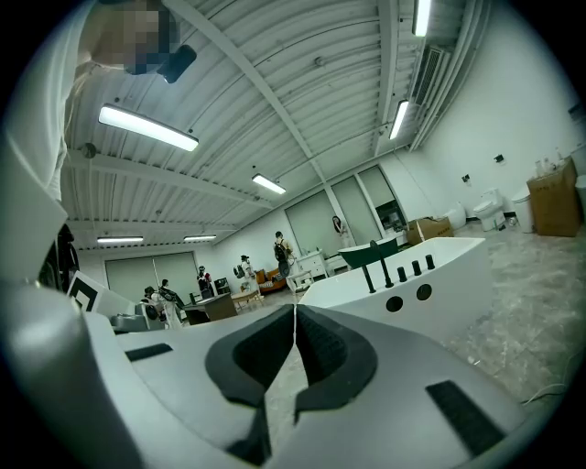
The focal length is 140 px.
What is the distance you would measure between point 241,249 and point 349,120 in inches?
215.67

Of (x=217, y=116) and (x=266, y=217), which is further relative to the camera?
(x=266, y=217)

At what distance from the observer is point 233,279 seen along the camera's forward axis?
5601 mm

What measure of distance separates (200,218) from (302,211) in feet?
10.86

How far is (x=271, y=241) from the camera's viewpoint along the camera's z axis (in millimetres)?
5019

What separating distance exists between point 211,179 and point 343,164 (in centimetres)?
363.9

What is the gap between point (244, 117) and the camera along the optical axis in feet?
5.04

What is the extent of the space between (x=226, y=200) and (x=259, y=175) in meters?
1.51

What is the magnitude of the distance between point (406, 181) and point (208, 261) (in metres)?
7.82

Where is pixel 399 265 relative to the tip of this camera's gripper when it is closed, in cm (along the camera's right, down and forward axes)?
(90.0, 21.1, 89.0)

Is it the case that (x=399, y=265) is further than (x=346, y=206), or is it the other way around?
(x=346, y=206)

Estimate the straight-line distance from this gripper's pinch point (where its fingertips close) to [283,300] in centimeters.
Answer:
350.9

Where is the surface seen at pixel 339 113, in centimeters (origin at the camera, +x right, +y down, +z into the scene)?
(79.5, -216.4, 193.6)

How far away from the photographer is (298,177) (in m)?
3.79

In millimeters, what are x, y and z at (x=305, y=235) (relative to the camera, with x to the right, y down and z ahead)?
(365, 57, 4691)

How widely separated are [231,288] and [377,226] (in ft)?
20.56

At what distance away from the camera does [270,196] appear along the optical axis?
4286mm

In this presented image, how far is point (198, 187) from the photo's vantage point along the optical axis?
2225 mm

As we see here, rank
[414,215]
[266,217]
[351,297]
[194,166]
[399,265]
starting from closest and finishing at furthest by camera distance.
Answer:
[351,297], [399,265], [194,166], [414,215], [266,217]

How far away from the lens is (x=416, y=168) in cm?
318.8

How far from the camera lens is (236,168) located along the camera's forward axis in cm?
249.7

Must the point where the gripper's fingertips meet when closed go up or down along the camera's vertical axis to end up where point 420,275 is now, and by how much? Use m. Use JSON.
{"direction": "down", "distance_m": 0.196}

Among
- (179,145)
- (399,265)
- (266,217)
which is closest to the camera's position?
(399,265)

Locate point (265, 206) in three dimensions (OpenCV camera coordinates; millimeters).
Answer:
(-937, -904, 4407)

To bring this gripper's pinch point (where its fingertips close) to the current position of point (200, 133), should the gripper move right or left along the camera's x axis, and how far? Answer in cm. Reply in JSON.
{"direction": "left", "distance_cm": 130.5}

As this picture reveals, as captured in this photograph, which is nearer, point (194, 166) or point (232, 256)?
point (194, 166)

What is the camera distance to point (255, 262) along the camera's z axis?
5263mm
